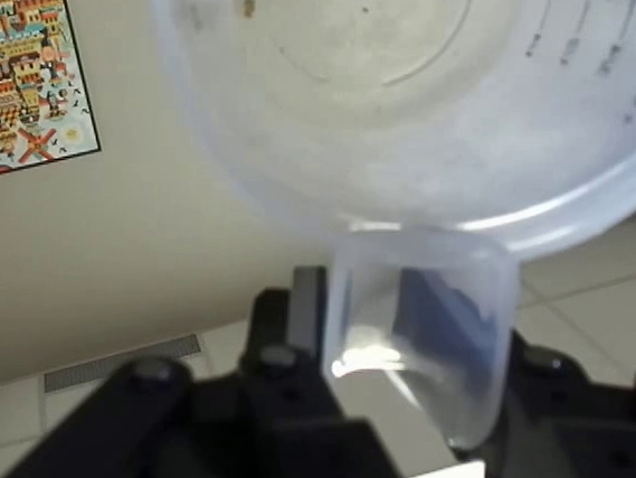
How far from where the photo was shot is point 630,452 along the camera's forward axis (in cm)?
10.6

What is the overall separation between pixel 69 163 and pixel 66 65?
487 mm

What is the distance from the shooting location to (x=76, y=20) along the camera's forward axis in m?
3.603

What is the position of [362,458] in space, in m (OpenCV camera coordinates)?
(0.005, 0.026, 0.099)

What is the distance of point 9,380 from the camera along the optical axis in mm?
4292

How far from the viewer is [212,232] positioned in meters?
4.316

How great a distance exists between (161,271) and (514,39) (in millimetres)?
4229

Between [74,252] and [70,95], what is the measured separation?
2.711 ft

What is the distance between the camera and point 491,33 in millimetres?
198

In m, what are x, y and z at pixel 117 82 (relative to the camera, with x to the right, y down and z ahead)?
(-0.949, -0.744, 3.794)

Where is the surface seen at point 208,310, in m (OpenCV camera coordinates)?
(-0.619, 0.401, 4.568)

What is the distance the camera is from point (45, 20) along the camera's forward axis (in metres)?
3.543

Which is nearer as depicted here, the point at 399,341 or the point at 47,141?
the point at 399,341

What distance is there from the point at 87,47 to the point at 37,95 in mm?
325

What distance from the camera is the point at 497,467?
0.142m

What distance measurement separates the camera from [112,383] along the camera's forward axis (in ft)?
0.380

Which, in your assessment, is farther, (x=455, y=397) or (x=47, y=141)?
(x=47, y=141)

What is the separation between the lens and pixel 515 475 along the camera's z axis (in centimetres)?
13.3

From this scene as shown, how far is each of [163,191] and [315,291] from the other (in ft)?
13.272
